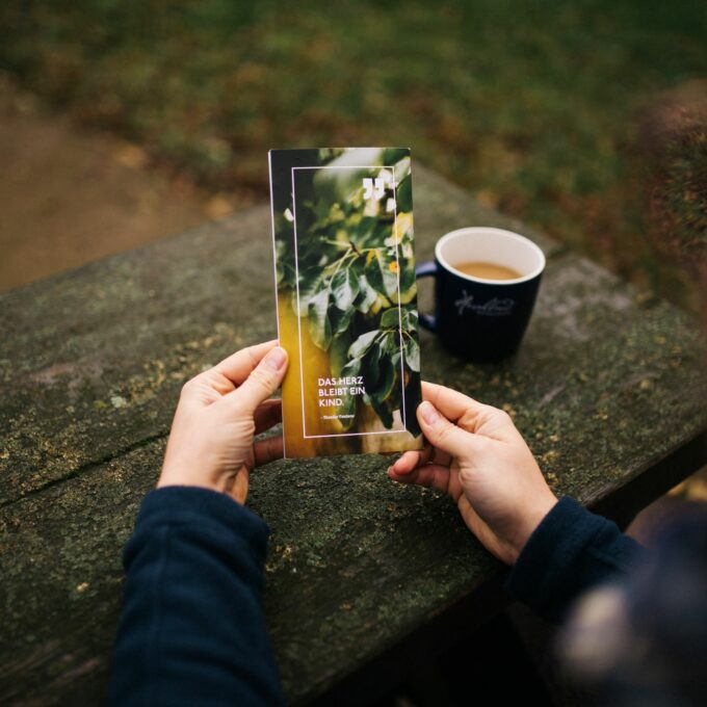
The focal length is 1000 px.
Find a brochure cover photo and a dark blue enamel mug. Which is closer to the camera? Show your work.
Brochure cover photo: at (346, 299), depth ≈ 67.5 cm
Dark blue enamel mug: at (481, 298), depth ≈ 75.6 cm
Depths: 67.5 < 75.6
Answer: brochure cover photo
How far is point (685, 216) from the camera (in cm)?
68.5
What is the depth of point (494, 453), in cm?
65.7
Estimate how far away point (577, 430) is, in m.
0.751
